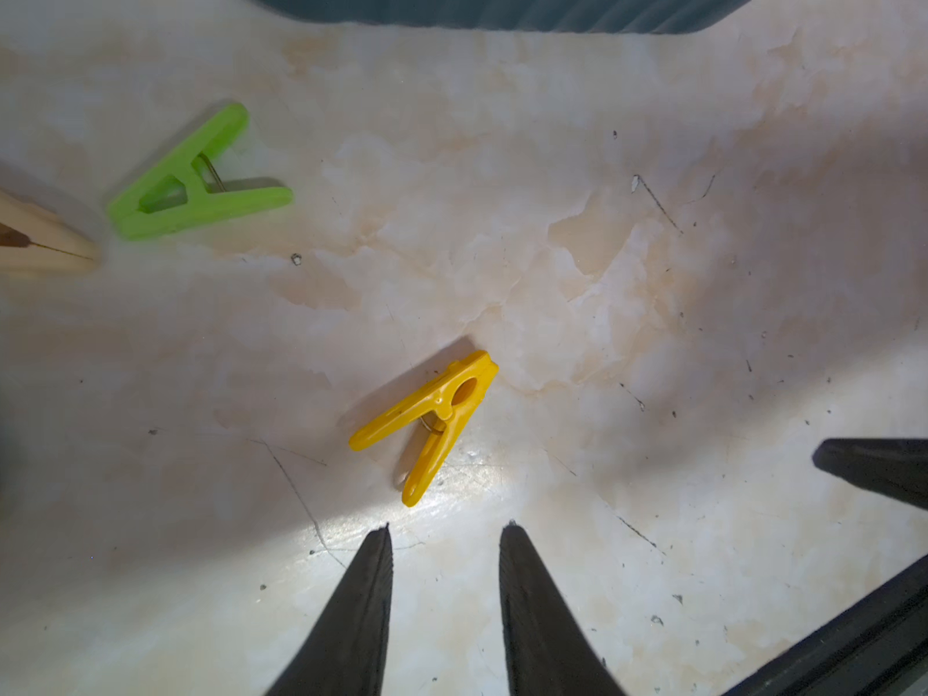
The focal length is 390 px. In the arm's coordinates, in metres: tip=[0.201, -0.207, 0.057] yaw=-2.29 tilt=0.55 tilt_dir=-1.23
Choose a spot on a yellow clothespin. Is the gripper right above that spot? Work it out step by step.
Yellow clothespin: at (431, 423)
Spot straight below the gripper: (404, 495)
Gap right in the image ≈ 0.010 m
Gap up in the image ≈ 0.022 m
Image right, in the arm's axes = (cos(yaw), sin(yaw)) = (cos(-2.29), sin(-2.29)) = (-0.659, -0.752)
Image up, in the arm's axes = (-sin(yaw), cos(yaw)) = (0.752, -0.659)
Move = gap right × image right + gap up × image up = 0.010 × (-0.659, -0.752) + 0.022 × (0.752, -0.659) = (0.010, -0.022) m
Goal = tip + move = (0.201, -0.207) + (0.010, -0.022) = (0.211, -0.229) m
Distance to move = √(0.010² + (-0.022)²) = 0.024 m
Lined up (within 0.02 m)? 0.024 ≥ 0.02, so no
